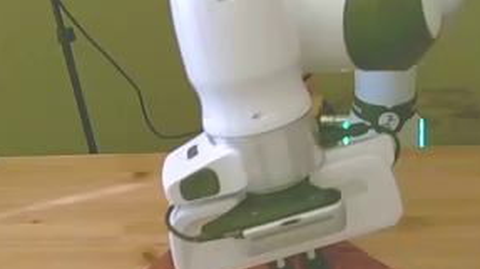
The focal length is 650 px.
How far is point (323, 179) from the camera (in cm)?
53.6
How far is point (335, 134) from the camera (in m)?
0.536
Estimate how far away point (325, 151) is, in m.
0.542
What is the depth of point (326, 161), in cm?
53.3
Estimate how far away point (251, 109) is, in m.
0.477
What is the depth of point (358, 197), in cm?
55.0
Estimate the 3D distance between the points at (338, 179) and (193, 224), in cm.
12.5
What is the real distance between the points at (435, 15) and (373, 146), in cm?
11.4
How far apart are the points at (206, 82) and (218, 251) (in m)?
0.149
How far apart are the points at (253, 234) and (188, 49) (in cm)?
16.4
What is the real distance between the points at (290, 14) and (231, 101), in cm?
7.6
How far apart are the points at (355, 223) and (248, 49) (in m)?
0.184
